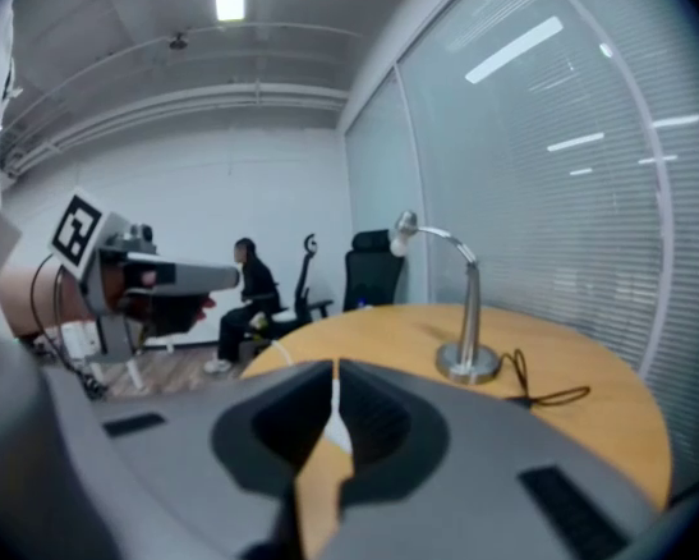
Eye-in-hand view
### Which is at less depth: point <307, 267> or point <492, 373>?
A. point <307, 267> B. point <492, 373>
B.

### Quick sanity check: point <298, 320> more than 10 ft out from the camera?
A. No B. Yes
A.

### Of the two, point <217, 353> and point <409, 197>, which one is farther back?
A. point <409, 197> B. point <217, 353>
B.

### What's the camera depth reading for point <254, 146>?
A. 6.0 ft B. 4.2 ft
A.

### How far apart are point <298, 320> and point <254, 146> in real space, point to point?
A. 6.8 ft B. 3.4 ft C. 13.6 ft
A.

